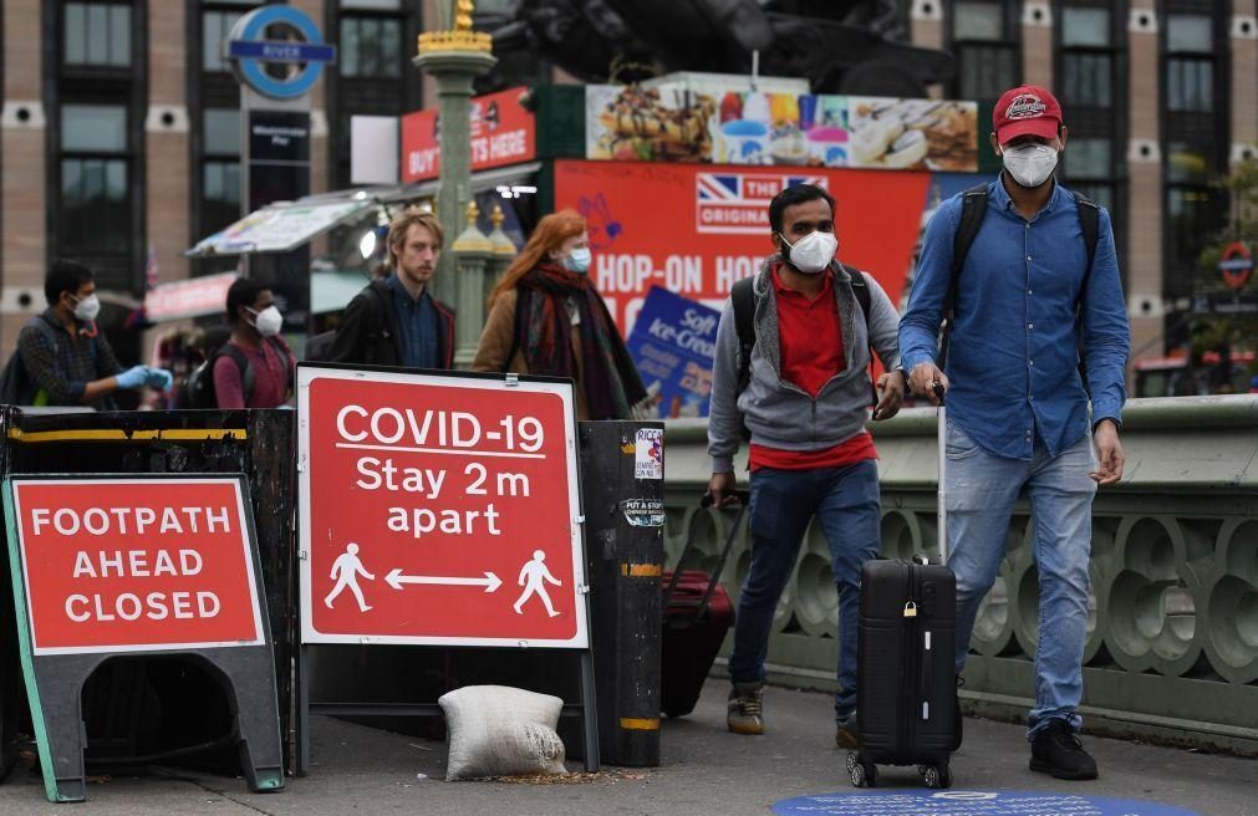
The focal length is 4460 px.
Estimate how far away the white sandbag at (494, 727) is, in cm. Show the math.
Edge pixels: (438, 705), (563, 705)
Actual span ≈ 36.8 cm
Span in the image = 563 - 438 = 125 px
Depth = focal length · actual span / span in the image = 4460 · 36.8 / 125 = 1313.0 cm
